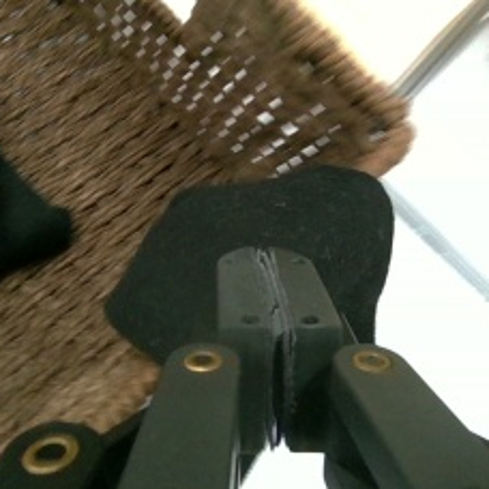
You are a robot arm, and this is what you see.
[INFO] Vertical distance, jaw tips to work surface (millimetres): 128
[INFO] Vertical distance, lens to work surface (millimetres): 234
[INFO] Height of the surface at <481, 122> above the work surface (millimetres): 0
